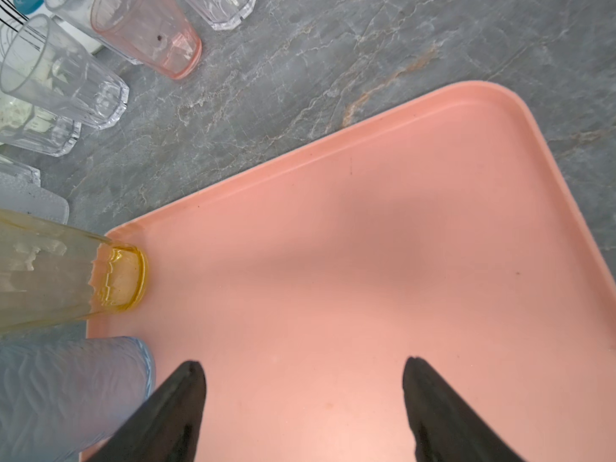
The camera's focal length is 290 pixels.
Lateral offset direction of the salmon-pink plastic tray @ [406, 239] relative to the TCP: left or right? Right
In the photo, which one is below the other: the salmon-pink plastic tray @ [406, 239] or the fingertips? The fingertips
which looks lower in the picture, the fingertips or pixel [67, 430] Pixel [67, 430]
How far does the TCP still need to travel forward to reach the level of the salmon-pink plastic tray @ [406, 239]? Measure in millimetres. 94 millimetres
